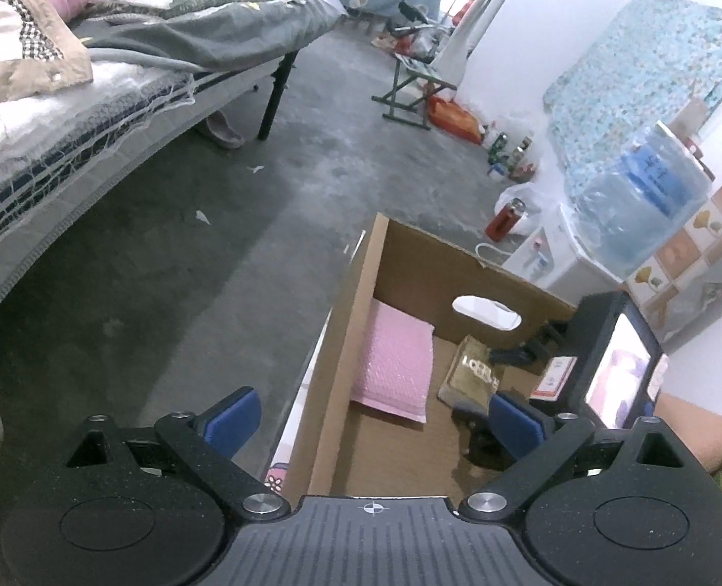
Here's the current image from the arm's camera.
The camera is separated from pixel <231, 432> by 0.1 metres.
In this image, pixel <428, 25> is behind pixel <507, 59> by roughly 0.5 metres.
Between pixel <464, 154> and pixel <205, 126>, the object deeper in the scene is pixel <464, 154>.
The distance of pixel <205, 126> from pixel <464, 154> is about 1.3 metres.
Along the camera's viewing axis, pixel <227, 18> is 0.5 metres out.
As far as I can tell, pixel <589, 139> is 1.4 metres from the camera.
Pixel <231, 432> and pixel <589, 139> are 1.8 metres apart.
